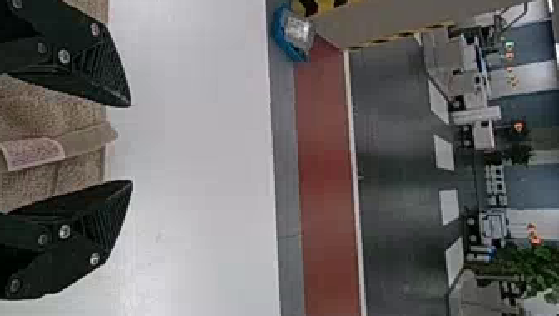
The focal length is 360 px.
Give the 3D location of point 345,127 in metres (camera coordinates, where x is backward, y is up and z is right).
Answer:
(-2.882, 0.245, 0.512)

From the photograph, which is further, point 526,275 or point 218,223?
point 526,275

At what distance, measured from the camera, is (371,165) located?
3.35 meters

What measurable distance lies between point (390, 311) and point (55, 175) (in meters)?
3.63

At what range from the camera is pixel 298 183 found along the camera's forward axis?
85.98 inches

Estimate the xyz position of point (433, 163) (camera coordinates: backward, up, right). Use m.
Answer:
(-5.823, -0.085, 2.399)

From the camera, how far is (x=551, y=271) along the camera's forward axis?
7360mm

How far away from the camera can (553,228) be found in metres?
12.89

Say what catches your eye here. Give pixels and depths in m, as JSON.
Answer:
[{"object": "distant wall", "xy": [534, 75], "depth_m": 12.193}]

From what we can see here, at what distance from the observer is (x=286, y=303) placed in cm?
187.4

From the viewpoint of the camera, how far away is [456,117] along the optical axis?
826.3 cm

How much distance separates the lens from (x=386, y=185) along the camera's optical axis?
12.030 ft

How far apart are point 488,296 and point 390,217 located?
6.10 metres

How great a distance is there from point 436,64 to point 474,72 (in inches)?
84.22

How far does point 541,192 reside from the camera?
1313.1 cm

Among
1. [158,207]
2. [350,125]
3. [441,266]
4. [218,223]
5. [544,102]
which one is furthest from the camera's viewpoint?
[544,102]

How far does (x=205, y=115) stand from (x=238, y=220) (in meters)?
0.11

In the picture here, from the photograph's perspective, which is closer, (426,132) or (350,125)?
(350,125)
